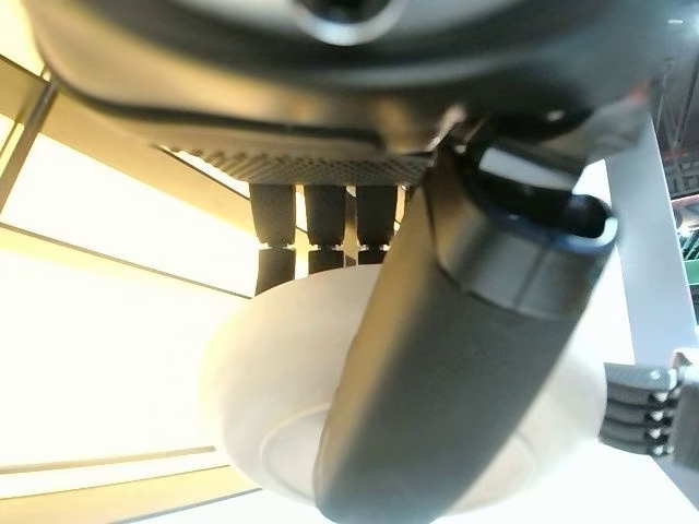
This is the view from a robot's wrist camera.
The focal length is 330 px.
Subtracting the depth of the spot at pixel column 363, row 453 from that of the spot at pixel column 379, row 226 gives 0.054 m.
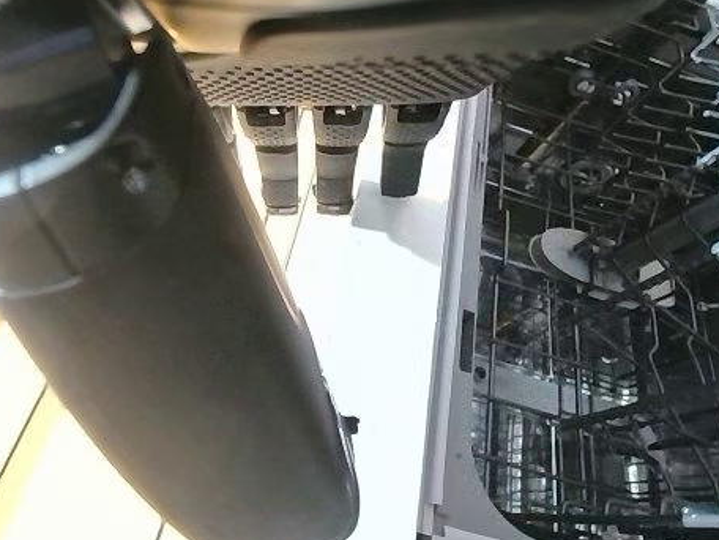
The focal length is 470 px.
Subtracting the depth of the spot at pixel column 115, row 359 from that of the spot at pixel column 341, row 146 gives 0.091 m.
